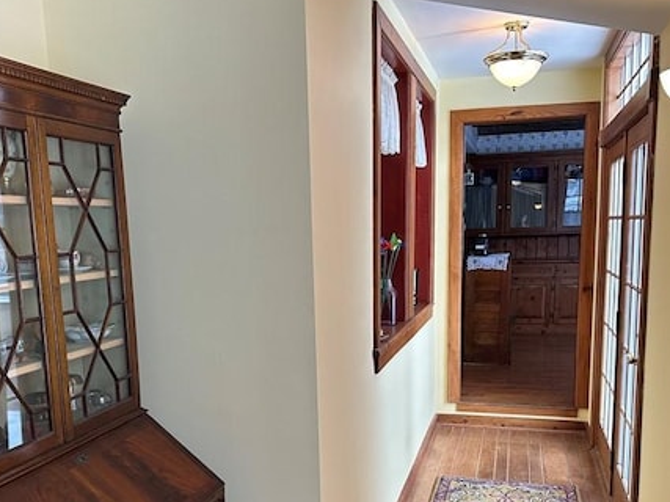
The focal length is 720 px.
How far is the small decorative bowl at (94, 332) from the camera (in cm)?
205.9
